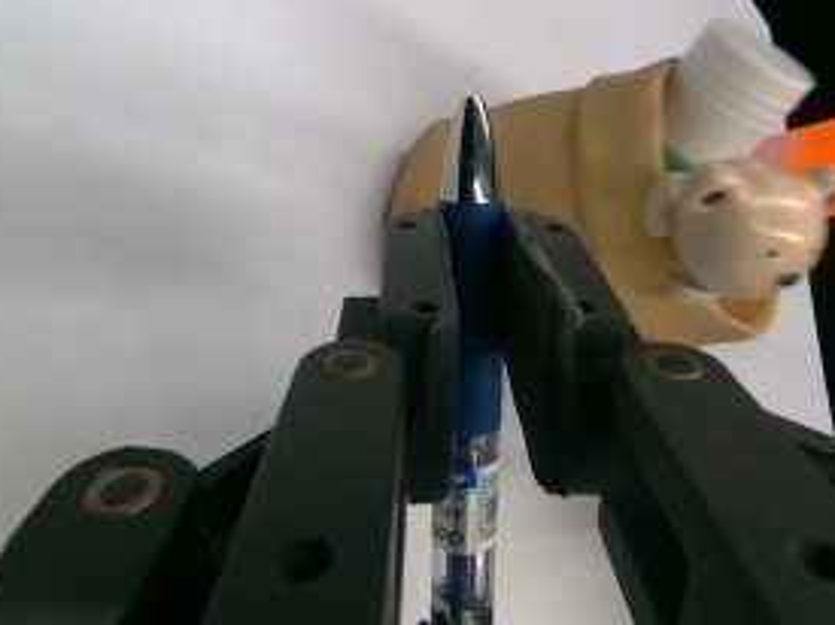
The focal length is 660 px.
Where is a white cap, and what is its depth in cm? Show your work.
Pixel: (742, 86)
Edges: (679, 63), (773, 134)
Size in the image = √((773 − 679)² + (134 − 63)²) = 118 px
Real size ≈ 2.6 cm
Distance = focal length × real size ÷ size in the image = 660 × 2.6 ÷ 118 = 14.5 cm
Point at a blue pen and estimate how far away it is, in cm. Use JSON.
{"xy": [472, 353], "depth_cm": 9.9}
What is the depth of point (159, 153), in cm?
14.0
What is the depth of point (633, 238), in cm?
13.6
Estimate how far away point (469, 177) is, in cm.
9.7
